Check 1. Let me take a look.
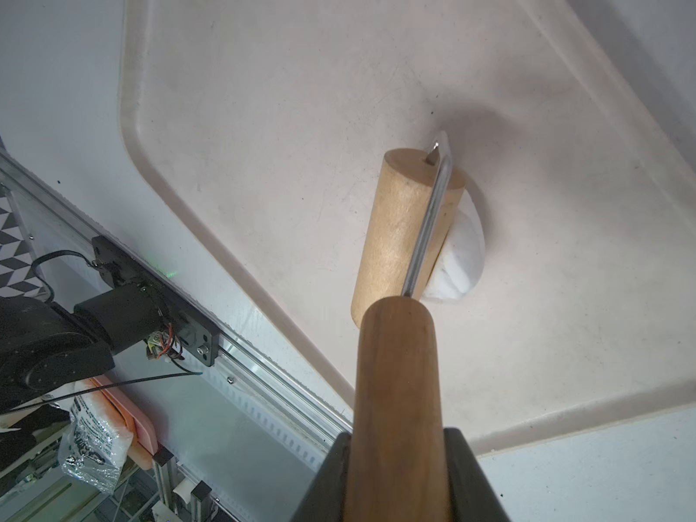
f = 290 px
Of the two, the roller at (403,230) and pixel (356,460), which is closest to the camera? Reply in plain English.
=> Pixel (356,460).
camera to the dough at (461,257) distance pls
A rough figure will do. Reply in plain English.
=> It's about 6 inches away.
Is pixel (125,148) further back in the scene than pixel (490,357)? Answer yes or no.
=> Yes.
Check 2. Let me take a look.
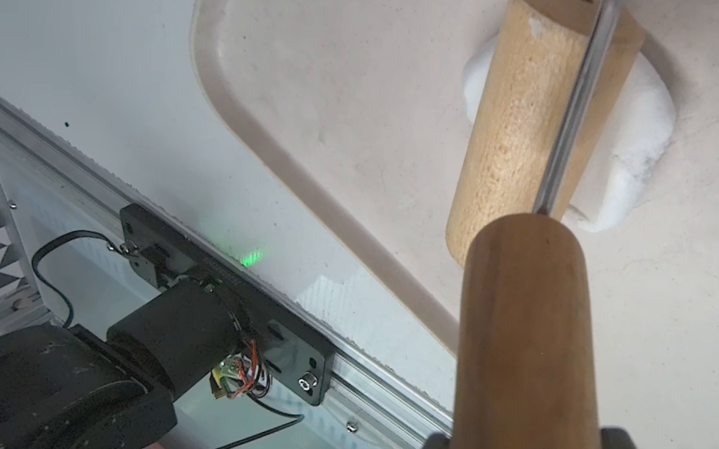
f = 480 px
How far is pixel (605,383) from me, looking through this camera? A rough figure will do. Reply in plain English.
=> About 9 inches.
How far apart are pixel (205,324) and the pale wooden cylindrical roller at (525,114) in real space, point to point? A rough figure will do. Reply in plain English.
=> 13 inches or so.
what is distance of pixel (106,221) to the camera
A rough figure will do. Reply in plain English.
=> Its depth is about 20 inches.
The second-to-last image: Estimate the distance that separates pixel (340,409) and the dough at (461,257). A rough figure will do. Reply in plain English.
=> Best guess: 9 inches.
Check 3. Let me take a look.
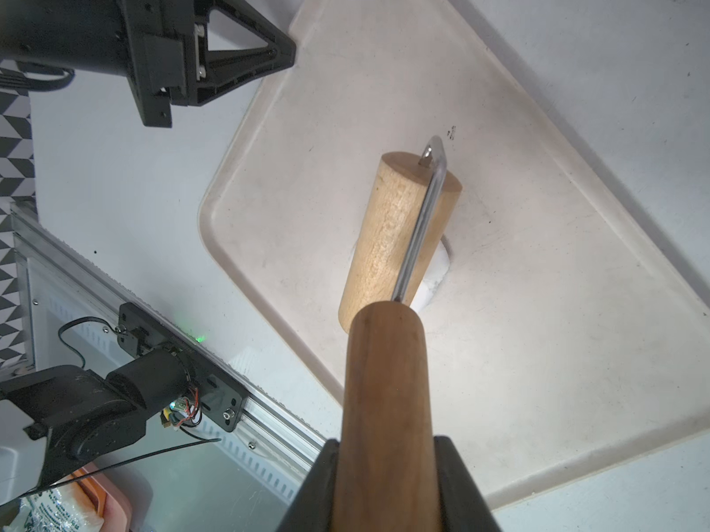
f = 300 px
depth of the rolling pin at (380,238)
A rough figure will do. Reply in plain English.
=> The depth is 6 inches.
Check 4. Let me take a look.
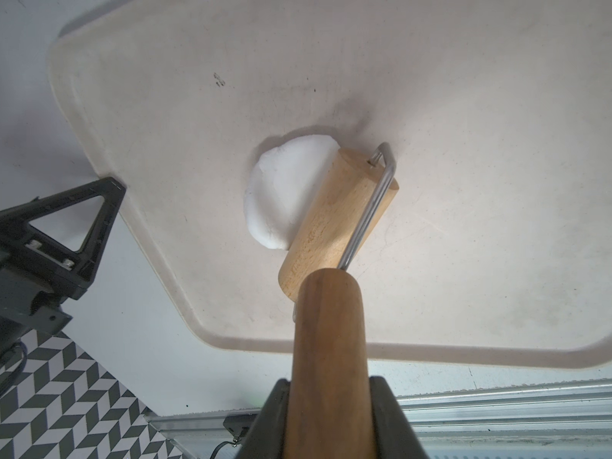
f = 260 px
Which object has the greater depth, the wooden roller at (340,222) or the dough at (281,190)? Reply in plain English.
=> The farther one is the dough.
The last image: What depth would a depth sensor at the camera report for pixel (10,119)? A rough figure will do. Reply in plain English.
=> Pixel (10,119) sits about 9 inches away.
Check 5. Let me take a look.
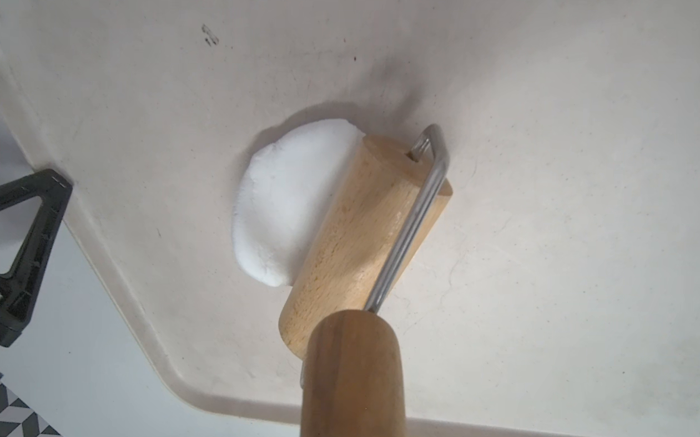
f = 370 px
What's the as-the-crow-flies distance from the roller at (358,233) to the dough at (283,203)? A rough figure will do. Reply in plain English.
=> roughly 2 inches
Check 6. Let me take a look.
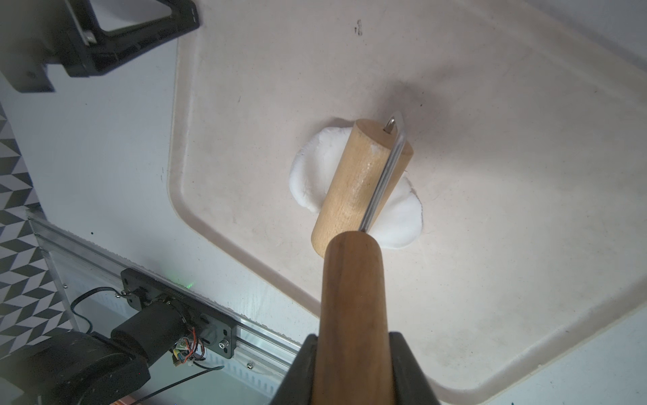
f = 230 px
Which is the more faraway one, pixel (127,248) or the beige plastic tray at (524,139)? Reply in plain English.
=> pixel (127,248)
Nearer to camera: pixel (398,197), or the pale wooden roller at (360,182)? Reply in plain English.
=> The pale wooden roller at (360,182) sits closer.
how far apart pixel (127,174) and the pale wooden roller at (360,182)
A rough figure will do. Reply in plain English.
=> roughly 12 inches
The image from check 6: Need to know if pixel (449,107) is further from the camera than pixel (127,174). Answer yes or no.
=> No.
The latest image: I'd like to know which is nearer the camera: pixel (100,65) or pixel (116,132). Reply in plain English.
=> That's pixel (100,65).
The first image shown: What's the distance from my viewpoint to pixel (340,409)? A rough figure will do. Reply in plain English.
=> Approximately 12 inches.
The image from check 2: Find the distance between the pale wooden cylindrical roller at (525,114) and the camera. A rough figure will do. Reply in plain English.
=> I'd say 5 inches.
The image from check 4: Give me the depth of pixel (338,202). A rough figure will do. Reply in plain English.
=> Maybe 6 inches.
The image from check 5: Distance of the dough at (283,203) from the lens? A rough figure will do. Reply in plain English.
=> The depth is 7 inches.
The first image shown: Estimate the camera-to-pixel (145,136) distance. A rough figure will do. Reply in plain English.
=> Close to 10 inches.
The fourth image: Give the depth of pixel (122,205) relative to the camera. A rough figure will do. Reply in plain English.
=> I'd estimate 10 inches.
